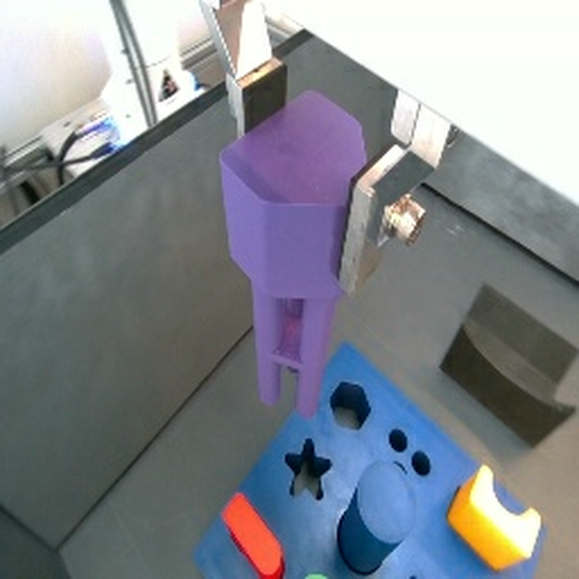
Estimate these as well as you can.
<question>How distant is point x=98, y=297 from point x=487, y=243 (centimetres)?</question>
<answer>approximately 55 centimetres</answer>
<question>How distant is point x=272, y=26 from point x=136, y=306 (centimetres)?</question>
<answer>approximately 80 centimetres</answer>
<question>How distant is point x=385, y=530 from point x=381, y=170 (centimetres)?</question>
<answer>approximately 19 centimetres</answer>
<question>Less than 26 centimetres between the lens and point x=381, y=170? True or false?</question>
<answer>true</answer>
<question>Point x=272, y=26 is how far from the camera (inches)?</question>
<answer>approximately 38 inches</answer>
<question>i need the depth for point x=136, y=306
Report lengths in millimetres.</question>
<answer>approximately 398 millimetres</answer>
